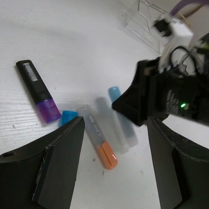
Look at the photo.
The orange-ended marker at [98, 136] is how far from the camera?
Maybe 31.0 centimeters.

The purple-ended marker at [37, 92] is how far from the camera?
Maybe 27.2 centimeters.

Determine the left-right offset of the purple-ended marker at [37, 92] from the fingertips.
Maybe 12.1 centimeters left.

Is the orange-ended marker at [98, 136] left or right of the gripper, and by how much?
Estimate: 3.5 centimeters left.

